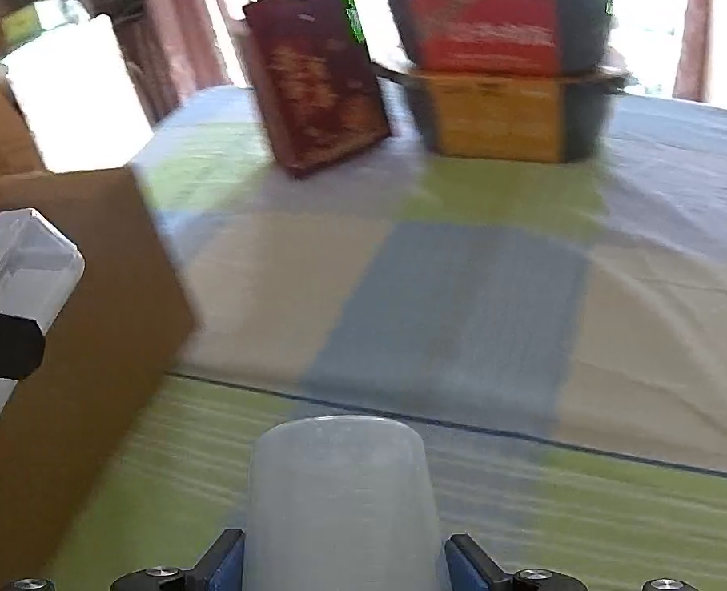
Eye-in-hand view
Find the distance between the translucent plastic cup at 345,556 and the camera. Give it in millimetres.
115 millimetres
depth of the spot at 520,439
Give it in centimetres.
29.1 centimetres
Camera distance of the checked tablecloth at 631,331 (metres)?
0.333 metres
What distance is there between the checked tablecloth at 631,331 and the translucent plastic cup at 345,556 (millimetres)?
275 millimetres
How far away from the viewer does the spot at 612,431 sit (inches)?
11.2 inches
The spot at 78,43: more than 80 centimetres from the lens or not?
yes
